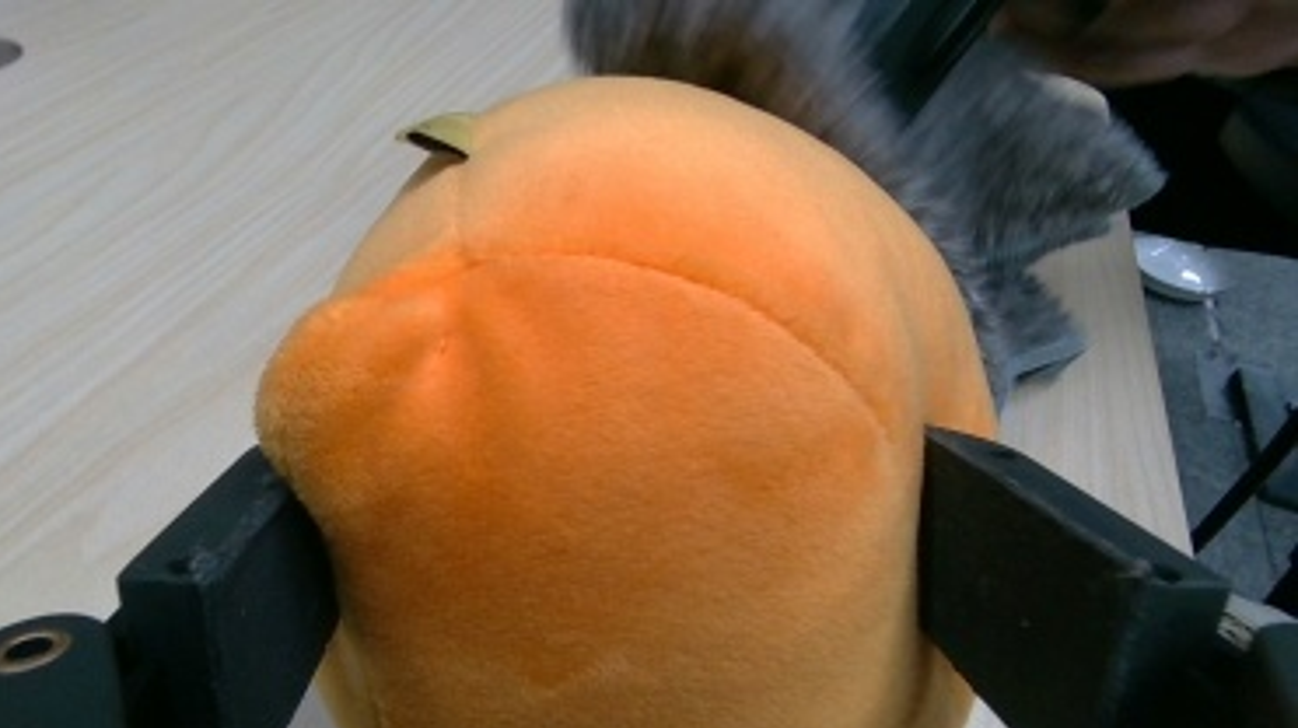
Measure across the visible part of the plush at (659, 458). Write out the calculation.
Actual size ≈ 6.7 cm
Opposite edges: (271, 458), (918, 458)
Size in pixels = 918 - 271 = 647 px
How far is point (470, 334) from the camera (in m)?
0.07
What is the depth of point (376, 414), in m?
0.07
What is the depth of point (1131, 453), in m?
0.22
